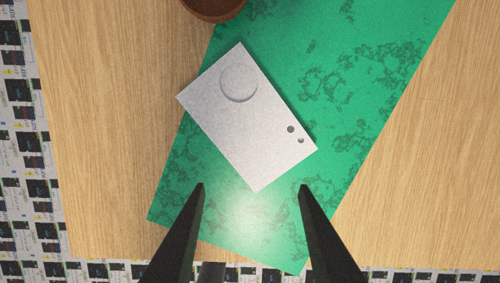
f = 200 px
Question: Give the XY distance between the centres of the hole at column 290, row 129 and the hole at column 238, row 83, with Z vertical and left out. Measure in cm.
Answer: 9.8

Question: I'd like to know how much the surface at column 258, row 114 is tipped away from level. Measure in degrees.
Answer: 0

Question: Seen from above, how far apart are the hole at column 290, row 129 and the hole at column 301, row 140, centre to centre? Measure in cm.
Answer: 2.2

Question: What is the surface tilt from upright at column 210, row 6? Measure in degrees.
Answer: 90

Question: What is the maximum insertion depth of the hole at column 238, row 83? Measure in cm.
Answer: 0.5

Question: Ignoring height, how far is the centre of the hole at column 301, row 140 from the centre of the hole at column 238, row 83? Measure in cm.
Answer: 12.0

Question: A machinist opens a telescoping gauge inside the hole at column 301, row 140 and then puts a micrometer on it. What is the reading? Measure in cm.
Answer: 0.9

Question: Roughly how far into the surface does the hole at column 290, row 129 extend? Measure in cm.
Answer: 1.1

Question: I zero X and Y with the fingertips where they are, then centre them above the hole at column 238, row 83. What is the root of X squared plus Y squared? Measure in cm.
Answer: 8.3

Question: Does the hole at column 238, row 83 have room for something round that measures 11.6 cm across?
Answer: No

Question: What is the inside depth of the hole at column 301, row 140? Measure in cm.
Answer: 0.6

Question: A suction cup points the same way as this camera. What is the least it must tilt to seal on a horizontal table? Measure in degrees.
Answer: 12

